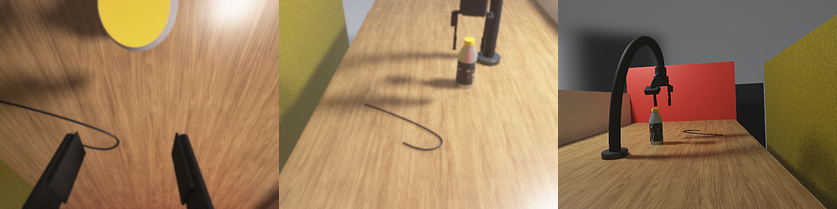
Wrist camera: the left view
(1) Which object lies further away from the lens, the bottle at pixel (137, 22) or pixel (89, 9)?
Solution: pixel (89, 9)
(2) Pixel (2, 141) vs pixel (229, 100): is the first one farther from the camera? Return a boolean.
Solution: true
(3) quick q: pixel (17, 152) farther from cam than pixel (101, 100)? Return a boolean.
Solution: true
